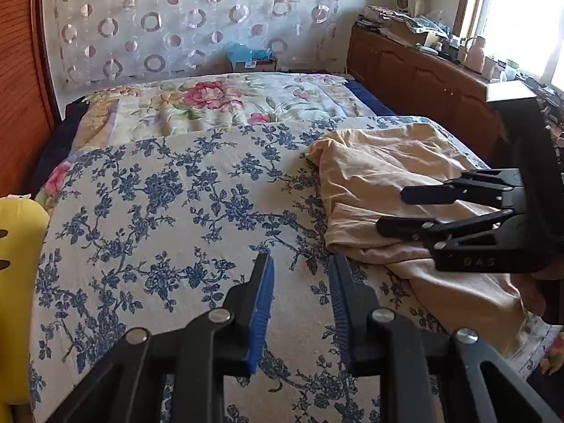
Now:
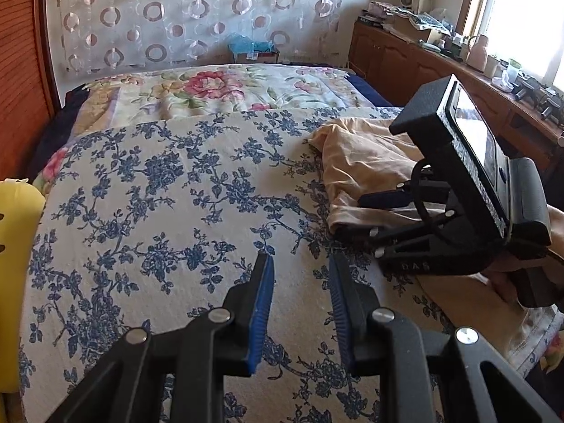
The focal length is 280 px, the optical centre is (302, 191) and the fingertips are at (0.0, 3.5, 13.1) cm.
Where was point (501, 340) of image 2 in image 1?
[498, 346]
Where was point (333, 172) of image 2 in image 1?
[330, 187]
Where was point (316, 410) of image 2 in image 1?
[315, 420]
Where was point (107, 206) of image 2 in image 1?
[109, 225]
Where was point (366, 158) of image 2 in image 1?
[362, 172]
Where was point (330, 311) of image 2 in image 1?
[327, 324]
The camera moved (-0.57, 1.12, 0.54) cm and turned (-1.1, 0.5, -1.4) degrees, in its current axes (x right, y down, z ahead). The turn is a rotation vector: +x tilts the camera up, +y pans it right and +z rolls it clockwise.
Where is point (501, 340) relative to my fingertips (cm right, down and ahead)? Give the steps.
In image 1: (498, 346)
Lens distortion: too large to triangulate
Depth ≈ 18.2 cm
Right of the camera ≈ 18.5 cm
Down from the camera ≈ 13.8 cm
Offset = (right, down, depth) - fingertips = (18.5, 13.8, 18.2) - (0.0, 3.5, 13.1) = (18.5, 10.3, 5.1) cm
If I closed now, would that point be between the fingertips? no
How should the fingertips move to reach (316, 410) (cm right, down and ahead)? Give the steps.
In image 1: (315, 420)
Lens distortion: too large to triangulate
Depth ≈ 14.6 cm
Right of the camera ≈ 0.9 cm
Down from the camera ≈ 14.8 cm
Offset = (right, down, depth) - fingertips = (0.9, 14.8, 14.6) - (0.0, 3.5, 13.1) = (0.9, 11.3, 1.5) cm
If I closed now, would that point be between the fingertips? no
